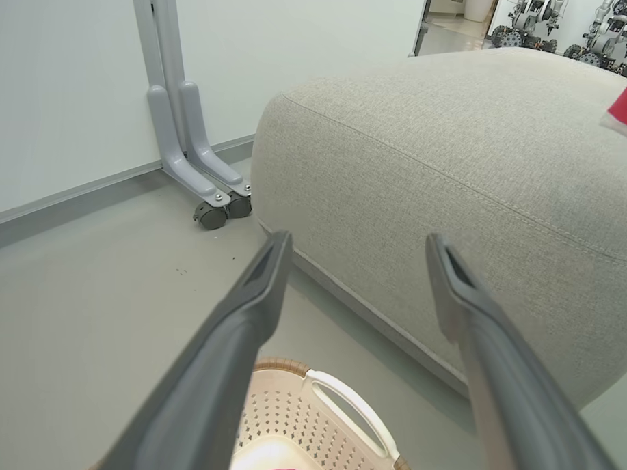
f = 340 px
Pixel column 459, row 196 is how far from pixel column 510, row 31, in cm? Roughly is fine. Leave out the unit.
339
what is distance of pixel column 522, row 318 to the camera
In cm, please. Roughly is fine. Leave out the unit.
30
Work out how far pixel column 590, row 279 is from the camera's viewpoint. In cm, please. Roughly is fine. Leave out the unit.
27
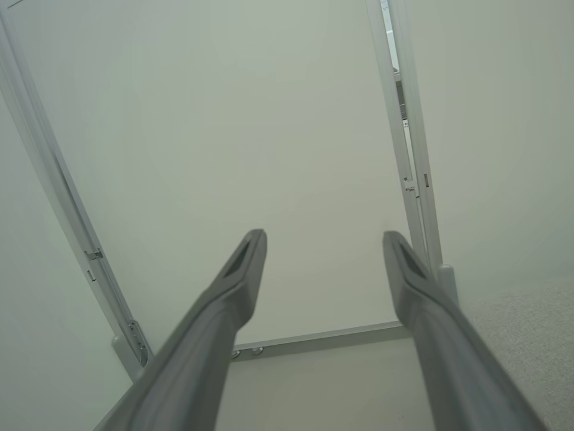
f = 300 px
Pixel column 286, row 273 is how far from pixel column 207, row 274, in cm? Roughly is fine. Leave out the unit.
25
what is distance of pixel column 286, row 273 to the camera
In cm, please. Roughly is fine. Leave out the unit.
88
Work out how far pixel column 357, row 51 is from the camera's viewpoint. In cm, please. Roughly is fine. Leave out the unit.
70
